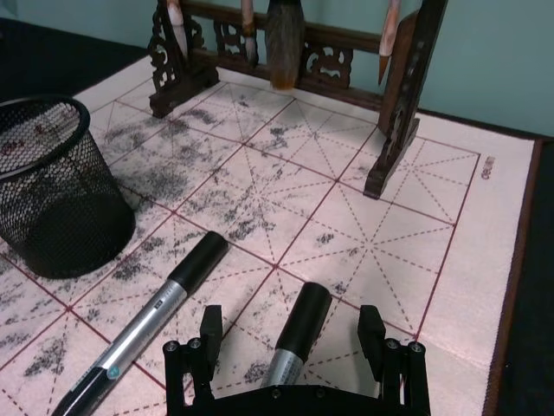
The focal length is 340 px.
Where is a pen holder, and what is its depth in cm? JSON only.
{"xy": [51, 198], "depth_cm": 19.8}
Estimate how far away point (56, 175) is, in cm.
19.3
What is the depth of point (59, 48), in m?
0.539
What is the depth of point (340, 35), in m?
0.261
